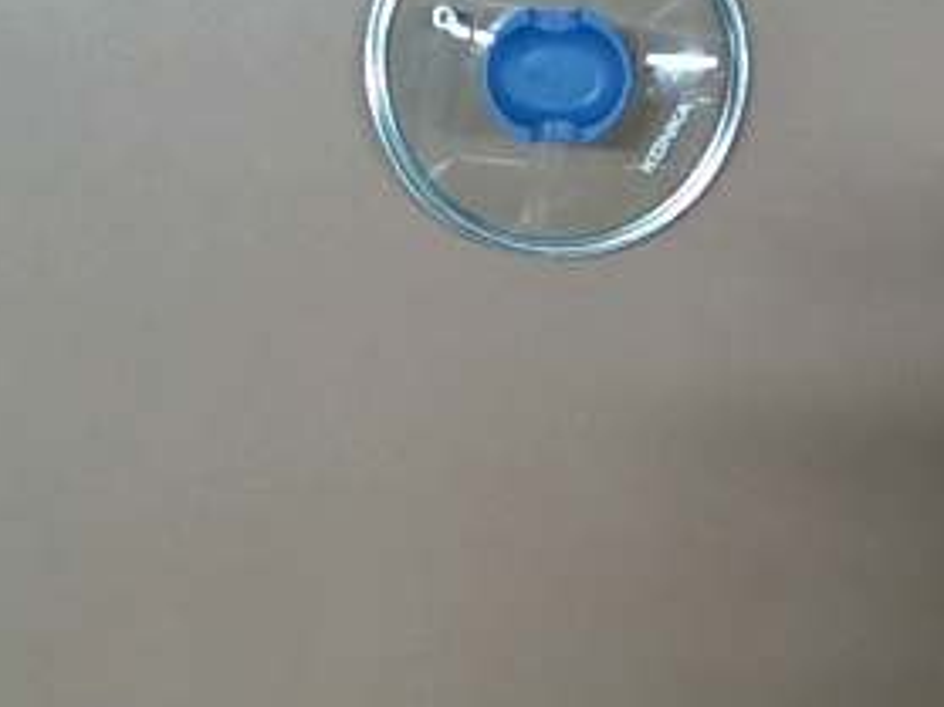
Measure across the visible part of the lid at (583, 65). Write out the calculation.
Actual size ≈ 17.3 cm
Edge pixels: (367, 65), (746, 65)
Size in pixels = 746 - 367 = 379 px
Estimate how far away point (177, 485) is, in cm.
64.2
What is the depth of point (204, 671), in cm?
66.4
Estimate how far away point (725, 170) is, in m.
0.616
